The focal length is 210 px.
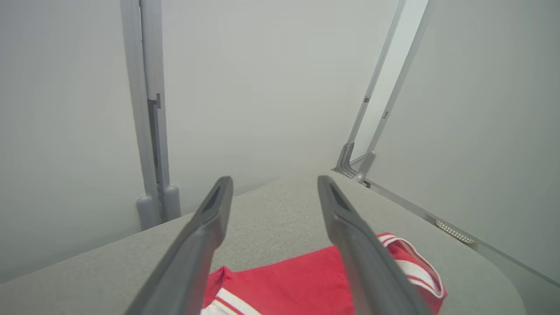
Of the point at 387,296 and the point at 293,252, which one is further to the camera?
the point at 293,252

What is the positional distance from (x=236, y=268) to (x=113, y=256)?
16.2 cm

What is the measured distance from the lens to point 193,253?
65 millimetres

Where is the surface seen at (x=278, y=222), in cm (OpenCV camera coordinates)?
(-0.3, 10.2, 39.6)

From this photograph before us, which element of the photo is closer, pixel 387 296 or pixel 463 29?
pixel 387 296

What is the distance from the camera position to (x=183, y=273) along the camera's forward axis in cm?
5.9

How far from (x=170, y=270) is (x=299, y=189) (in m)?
0.471

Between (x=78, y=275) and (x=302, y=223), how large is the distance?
1.074 feet

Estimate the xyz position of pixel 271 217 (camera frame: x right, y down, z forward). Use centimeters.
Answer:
(-1.7, 9.4, 40.5)

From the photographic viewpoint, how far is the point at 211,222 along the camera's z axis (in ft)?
0.251

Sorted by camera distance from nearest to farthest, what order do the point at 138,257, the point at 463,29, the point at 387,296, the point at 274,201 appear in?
the point at 387,296 < the point at 138,257 < the point at 274,201 < the point at 463,29

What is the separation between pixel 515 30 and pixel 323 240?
776 millimetres

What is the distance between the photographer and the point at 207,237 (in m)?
0.073

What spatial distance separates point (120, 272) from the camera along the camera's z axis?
254mm

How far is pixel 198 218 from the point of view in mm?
79

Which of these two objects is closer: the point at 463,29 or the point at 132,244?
the point at 132,244

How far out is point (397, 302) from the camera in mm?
51

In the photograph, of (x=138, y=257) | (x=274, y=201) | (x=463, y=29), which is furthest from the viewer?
(x=463, y=29)

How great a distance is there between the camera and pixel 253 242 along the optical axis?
13.32 inches

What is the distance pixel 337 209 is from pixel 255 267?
25.5cm

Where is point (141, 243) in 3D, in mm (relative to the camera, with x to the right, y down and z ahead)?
(-199, 109, 299)

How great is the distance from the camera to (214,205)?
0.275 feet
